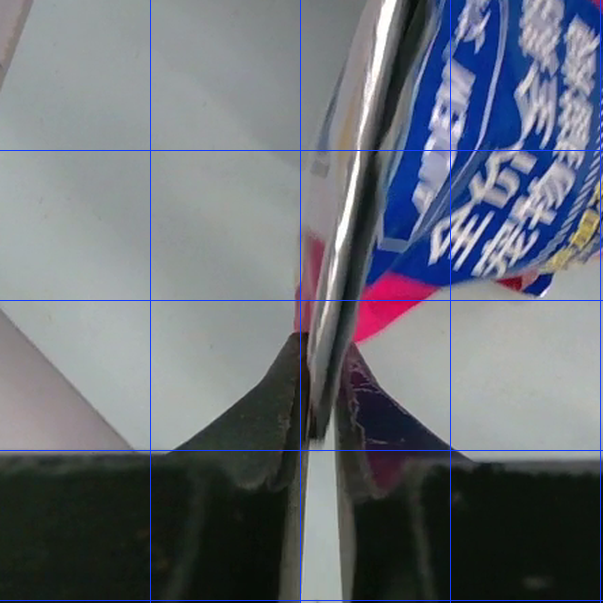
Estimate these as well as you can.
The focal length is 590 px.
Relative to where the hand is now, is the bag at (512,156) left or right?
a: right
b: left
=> a
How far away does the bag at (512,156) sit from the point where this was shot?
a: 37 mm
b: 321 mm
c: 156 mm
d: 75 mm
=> c
